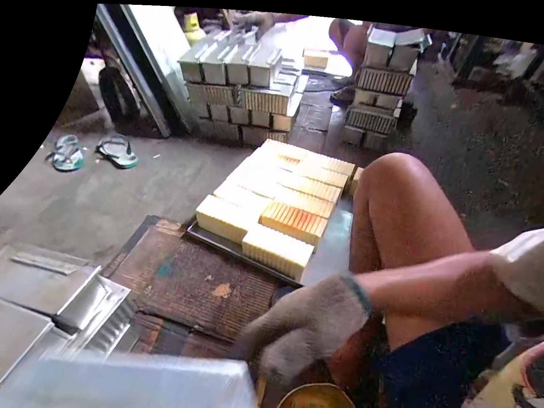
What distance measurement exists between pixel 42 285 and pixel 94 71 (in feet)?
5.351

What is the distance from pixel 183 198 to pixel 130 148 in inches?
17.43

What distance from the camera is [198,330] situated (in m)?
0.640

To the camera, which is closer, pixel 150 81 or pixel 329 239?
pixel 329 239

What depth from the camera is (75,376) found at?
0.164 metres

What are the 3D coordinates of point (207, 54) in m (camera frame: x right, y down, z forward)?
(-0.314, -0.733, 1.275)

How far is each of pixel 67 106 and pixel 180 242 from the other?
128.1cm

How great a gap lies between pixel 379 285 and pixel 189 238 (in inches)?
24.28

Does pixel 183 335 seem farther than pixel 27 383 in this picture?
Yes

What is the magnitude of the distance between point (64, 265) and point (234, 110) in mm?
894

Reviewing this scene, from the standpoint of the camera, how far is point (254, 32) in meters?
1.445

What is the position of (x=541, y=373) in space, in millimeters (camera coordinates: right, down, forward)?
(228, 143, 220)

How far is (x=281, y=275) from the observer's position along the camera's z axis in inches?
28.59

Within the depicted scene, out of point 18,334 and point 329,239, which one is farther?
point 329,239

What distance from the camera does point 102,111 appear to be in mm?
1465

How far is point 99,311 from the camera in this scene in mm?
506

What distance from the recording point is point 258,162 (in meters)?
0.998

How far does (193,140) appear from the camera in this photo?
1302 millimetres

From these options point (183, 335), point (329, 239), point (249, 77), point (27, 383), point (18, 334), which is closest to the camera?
point (27, 383)

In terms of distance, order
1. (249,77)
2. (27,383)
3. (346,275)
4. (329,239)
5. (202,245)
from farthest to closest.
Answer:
(249,77)
(329,239)
(202,245)
(346,275)
(27,383)

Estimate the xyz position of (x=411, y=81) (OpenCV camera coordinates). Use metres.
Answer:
(0.572, -0.502, 1.064)

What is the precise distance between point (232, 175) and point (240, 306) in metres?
0.444

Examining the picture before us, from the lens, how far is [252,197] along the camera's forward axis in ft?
2.890
